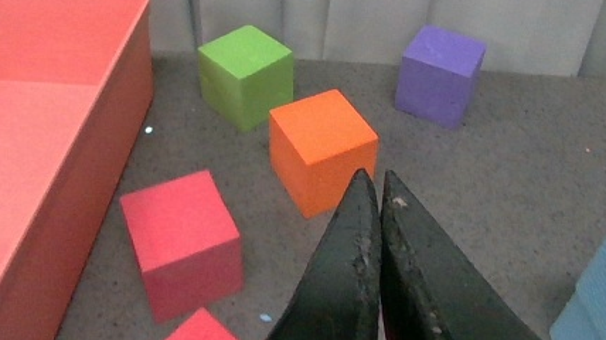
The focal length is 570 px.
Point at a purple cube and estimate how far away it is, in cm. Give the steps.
Location: (439, 65)
Opposite edges: (422, 117), (453, 31)
Span in the image = √((453 − 422)² + (117 − 31)²) = 91 px
Actual span ≈ 8.5 cm
Depth = focal length × actual span ÷ span in the image = 570 × 8.5 ÷ 91 = 53.2 cm
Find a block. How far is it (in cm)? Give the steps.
Location: (181, 228)
Opposite edges: (168, 182), (204, 303)
Span in the image = √((204 − 168)² + (303 − 182)²) = 126 px
Actual span ≈ 8.0 cm
Depth = focal length × actual span ÷ span in the image = 570 × 8.0 ÷ 126 = 36.2 cm
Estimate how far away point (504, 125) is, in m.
0.53
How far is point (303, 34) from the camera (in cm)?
60.5
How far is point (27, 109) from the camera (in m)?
0.52
